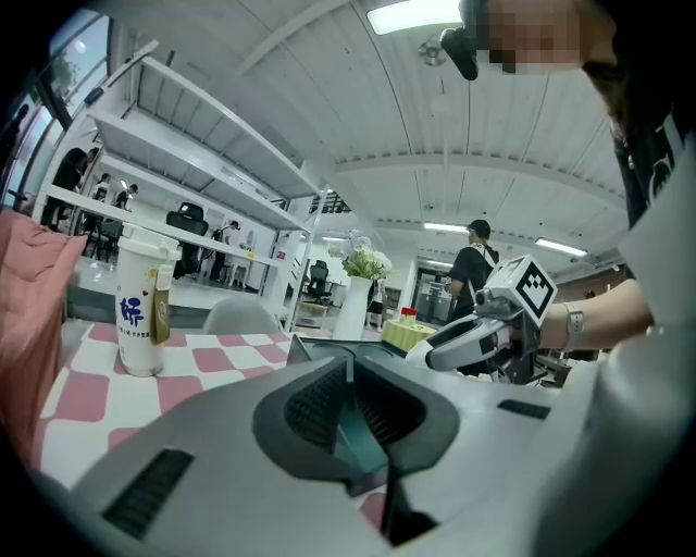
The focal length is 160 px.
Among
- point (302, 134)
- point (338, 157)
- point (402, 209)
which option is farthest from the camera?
point (402, 209)

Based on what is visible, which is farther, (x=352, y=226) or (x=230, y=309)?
(x=352, y=226)

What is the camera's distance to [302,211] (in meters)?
1.997

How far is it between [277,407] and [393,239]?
508.1cm

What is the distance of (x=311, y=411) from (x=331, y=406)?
0.069ft

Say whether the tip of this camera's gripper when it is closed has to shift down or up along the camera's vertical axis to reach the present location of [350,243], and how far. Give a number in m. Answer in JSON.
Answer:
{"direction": "up", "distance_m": 0.163}

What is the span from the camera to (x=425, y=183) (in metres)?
2.310

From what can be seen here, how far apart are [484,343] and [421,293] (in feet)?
18.231

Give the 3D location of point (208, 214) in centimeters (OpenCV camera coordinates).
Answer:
(-470.9, -211.8, 437.7)

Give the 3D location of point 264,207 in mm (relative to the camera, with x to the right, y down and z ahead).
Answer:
(-662, -562, 1176)

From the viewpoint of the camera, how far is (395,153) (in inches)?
75.75

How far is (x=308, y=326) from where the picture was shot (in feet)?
6.148

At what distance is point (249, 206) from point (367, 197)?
8.595 ft

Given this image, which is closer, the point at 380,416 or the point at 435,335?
the point at 380,416

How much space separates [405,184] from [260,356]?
3.037m

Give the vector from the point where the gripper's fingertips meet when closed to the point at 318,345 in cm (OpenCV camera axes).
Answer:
(-6.5, 7.8, 19.0)

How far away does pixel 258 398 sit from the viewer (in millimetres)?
51

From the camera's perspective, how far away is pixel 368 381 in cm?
9.0

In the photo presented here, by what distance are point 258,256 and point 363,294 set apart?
0.984 metres

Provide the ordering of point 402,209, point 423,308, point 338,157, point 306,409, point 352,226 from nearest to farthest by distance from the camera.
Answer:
point 306,409 < point 338,157 < point 402,209 < point 352,226 < point 423,308

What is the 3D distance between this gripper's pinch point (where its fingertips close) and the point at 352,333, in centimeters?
43.0

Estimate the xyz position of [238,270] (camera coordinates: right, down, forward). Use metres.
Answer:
(-2.614, -0.170, 3.528)

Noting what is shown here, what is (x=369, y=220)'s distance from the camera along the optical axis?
3.907 metres

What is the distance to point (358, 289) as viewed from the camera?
21.20 inches

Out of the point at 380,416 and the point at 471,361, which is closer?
the point at 380,416

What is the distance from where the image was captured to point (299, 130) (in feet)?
5.533

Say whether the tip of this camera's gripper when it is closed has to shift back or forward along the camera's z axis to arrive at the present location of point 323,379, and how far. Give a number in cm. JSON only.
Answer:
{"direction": "back", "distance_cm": 3.2}
